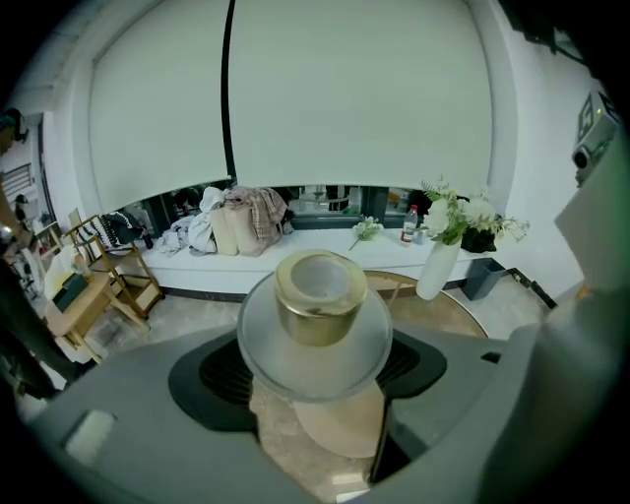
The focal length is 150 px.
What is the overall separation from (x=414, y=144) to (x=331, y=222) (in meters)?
0.689

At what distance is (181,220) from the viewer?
35.62 inches

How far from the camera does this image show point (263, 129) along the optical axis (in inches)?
23.60

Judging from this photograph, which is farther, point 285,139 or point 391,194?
point 391,194

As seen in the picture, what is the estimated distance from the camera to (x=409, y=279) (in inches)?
17.36

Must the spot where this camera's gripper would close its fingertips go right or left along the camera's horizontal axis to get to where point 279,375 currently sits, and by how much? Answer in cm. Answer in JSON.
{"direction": "left", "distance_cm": 2.7}

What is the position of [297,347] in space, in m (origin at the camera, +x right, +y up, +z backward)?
(-0.009, -0.055, -0.073)

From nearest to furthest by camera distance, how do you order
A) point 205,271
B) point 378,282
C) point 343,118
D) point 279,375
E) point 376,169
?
point 279,375, point 378,282, point 343,118, point 376,169, point 205,271

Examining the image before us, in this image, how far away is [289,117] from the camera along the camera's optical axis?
22.64 inches

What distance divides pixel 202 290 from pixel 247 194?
765 millimetres

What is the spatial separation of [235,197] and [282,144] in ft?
1.152

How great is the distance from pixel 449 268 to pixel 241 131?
1.009 m

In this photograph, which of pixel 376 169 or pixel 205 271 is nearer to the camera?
pixel 376 169

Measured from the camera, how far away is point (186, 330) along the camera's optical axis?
714mm

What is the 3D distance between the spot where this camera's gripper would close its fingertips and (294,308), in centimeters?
6.0

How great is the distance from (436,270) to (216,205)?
0.854m

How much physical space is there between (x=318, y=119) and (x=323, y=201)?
1.694 ft

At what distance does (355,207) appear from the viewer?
3.339 ft

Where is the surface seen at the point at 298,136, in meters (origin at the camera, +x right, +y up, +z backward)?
(-0.074, 0.557, -0.626)

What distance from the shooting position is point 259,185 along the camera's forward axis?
0.750 meters

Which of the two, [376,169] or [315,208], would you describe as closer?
[376,169]

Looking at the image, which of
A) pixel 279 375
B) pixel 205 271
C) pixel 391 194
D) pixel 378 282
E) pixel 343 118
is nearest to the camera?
pixel 279 375

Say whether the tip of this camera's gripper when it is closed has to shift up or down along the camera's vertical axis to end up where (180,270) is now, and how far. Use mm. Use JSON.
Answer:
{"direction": "down", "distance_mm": 86}

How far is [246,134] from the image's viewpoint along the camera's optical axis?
606 millimetres

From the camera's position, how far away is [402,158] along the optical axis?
2.190 feet

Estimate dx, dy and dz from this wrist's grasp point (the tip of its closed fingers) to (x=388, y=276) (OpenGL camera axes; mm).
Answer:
(247, -39, -363)

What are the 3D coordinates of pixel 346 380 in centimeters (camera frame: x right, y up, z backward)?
(1.7, -7.1, -6.4)
